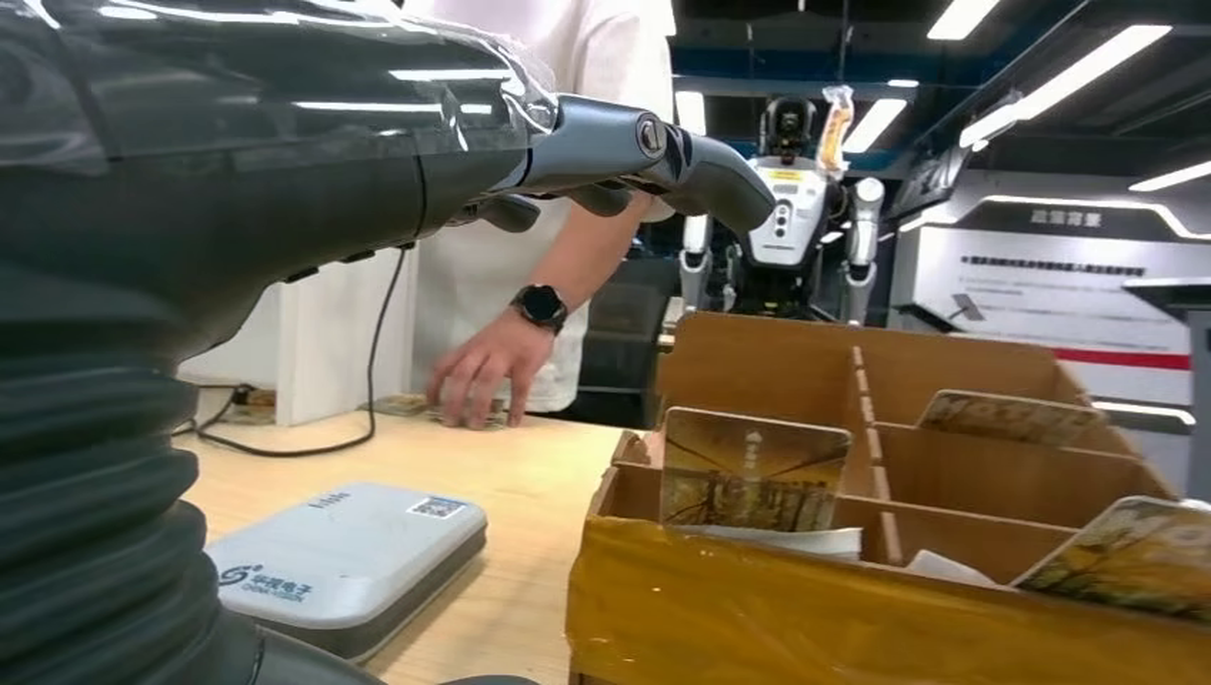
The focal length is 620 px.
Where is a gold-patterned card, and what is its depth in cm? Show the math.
Location: (750, 467)
Endpoints: (665, 465), (839, 476)
Size in pixels = √((839 - 665)² + (476 - 465)²) = 174 px
True size ≈ 5.4 cm
Distance from the camera = focal length · true size / size in pixels = 620 · 5.4 / 174 = 19.2 cm
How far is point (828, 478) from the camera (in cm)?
18.9
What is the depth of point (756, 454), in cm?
19.0
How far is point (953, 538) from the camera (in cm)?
21.4
